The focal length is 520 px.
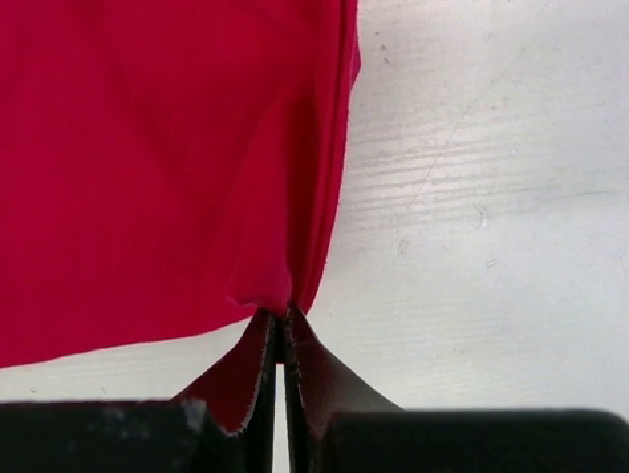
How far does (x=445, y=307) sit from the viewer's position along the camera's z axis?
23.3cm

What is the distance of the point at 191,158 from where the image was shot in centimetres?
20.3

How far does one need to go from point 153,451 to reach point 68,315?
219 millimetres

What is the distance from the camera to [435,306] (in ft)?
0.76

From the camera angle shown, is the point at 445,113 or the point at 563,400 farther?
the point at 563,400

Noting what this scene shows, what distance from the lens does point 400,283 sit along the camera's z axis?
228 mm

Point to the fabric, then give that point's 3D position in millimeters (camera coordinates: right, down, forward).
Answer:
(92, 112), at (-85, -47, 194)

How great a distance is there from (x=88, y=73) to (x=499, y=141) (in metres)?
0.16

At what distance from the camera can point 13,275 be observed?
0.22 metres

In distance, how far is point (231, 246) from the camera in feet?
0.69

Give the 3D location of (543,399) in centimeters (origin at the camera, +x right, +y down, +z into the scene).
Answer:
(10.9, 7.8, 25.3)

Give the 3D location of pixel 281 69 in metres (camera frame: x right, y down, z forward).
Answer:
(-0.012, -0.061, 0.190)

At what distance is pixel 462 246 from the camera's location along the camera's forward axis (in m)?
0.22

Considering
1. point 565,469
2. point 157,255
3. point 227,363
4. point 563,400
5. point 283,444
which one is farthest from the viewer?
point 563,400

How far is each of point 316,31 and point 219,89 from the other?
1.62 inches

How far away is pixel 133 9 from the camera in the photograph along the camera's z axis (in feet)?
0.60

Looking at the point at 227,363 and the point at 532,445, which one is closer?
the point at 532,445

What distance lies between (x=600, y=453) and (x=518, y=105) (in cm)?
19.2
